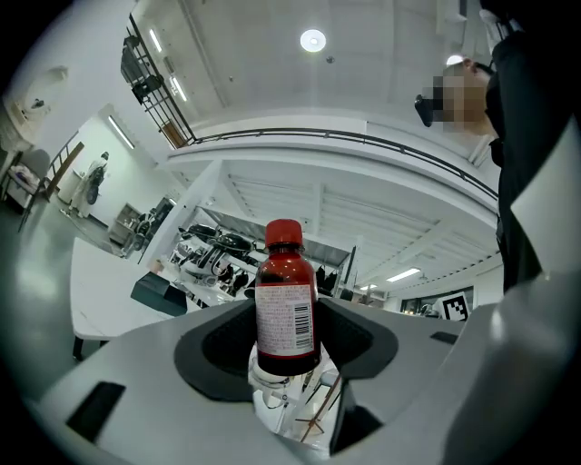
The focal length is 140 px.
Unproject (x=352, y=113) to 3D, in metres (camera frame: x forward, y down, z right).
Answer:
(2.396, -2.736, 1.476)

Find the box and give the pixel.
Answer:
[158, 295]

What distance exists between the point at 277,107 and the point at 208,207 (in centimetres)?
353.4

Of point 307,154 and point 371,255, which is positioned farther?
point 371,255

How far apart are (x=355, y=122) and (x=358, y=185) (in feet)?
7.99

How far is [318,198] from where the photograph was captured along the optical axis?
1.90m

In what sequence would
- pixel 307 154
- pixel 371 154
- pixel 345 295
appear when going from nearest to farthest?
pixel 345 295 → pixel 371 154 → pixel 307 154

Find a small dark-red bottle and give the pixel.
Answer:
[286,301]

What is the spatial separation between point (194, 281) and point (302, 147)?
197.9cm

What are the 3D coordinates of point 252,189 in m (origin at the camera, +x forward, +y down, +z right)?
(2.757, -0.908, -0.754)

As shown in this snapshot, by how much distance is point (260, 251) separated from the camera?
1.33 m

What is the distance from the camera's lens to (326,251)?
4.110 feet

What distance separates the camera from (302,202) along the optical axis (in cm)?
249.0

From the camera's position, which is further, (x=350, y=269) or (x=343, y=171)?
(x=343, y=171)

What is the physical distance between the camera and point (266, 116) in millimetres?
3223

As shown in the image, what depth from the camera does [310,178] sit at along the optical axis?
5.278ft

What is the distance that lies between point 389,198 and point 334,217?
115.2 centimetres

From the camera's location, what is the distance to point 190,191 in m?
1.63

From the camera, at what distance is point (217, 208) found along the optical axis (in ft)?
4.91
